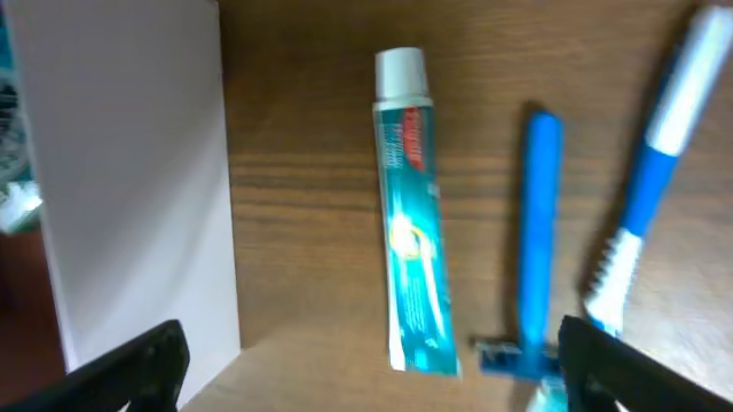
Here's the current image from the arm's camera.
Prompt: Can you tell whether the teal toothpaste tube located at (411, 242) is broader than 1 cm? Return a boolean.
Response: true

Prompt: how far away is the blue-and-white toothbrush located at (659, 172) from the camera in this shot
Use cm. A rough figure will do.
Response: 14

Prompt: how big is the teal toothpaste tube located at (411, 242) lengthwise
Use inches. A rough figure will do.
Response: 6

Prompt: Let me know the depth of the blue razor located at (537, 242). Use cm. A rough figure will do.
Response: 15

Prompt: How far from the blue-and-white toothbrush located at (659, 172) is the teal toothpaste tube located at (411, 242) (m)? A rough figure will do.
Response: 0.10

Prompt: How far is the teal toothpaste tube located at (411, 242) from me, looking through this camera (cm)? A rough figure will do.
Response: 16

